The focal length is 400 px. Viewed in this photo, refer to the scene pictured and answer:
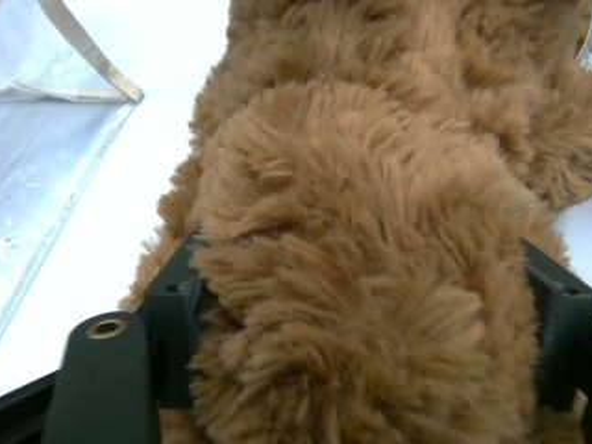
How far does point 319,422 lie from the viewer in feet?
0.200

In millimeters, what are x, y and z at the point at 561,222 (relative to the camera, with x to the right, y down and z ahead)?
(129, 0, 188)

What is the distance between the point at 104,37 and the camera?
0.330 meters

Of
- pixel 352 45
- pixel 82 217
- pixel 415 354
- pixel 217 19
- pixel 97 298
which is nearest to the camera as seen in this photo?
pixel 415 354

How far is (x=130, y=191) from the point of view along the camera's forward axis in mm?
244

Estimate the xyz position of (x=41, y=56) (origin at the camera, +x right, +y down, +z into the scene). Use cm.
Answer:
(-20.1, -13.1, 32.6)

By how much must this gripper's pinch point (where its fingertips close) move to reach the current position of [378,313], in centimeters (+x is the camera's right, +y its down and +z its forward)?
(-0.2, 0.7, -4.8)

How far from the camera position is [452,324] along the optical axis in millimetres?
63

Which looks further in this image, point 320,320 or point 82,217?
point 82,217

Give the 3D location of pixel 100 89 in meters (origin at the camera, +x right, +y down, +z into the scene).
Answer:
(-0.136, -0.093, 0.286)

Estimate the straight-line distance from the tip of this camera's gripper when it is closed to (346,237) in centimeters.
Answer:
4.4

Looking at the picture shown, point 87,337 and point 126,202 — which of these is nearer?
point 87,337

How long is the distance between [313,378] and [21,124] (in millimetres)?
313

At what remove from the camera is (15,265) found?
229 millimetres

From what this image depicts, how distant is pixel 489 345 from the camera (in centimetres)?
6.4

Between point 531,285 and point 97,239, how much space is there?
221 mm

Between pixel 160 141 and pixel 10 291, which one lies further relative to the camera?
pixel 160 141

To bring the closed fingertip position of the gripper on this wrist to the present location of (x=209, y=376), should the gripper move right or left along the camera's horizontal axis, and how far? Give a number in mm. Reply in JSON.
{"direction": "left", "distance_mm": 30}

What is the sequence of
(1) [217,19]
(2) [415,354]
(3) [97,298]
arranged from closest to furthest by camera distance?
(2) [415,354]
(3) [97,298]
(1) [217,19]

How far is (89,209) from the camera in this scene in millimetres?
241

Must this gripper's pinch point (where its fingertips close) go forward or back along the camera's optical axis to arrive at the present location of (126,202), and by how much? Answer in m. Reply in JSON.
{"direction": "forward", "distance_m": 0.127}

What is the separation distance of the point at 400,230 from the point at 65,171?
25.3 cm

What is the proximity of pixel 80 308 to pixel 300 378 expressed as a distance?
0.602 feet

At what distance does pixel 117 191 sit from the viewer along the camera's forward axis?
245 mm

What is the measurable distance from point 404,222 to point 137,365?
1.91 inches

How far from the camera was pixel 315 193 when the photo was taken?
75 millimetres
